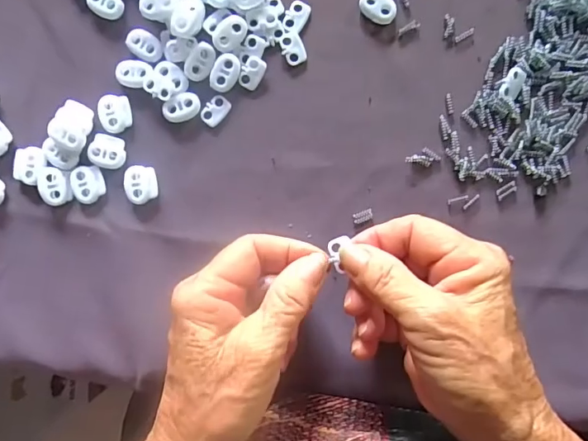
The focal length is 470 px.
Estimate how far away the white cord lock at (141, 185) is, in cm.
28.2
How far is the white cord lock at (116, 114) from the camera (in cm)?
28.1
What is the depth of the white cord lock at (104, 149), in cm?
28.2
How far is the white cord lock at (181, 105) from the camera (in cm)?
27.9
